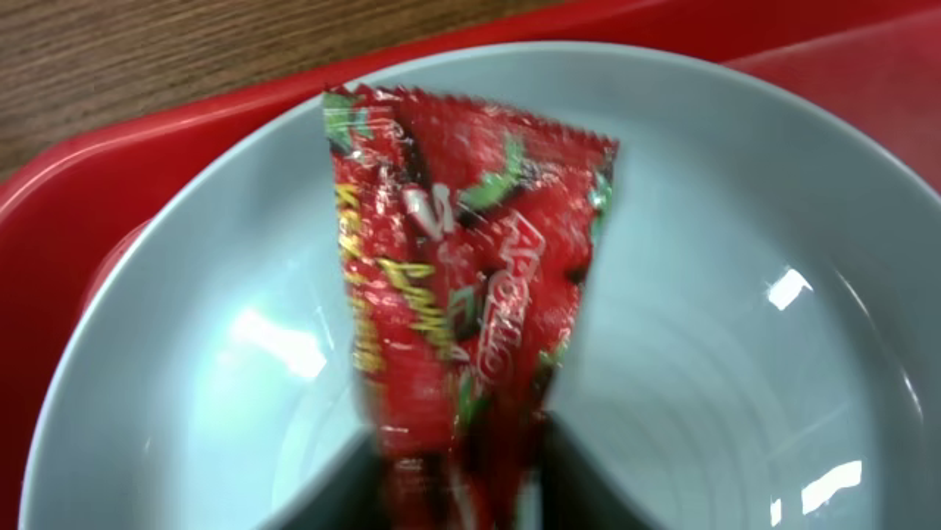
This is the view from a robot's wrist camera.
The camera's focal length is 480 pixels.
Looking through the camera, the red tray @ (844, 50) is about 10.0 cm away.
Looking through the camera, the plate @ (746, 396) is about 10.1 cm away.
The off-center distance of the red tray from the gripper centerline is 8.0 cm right.
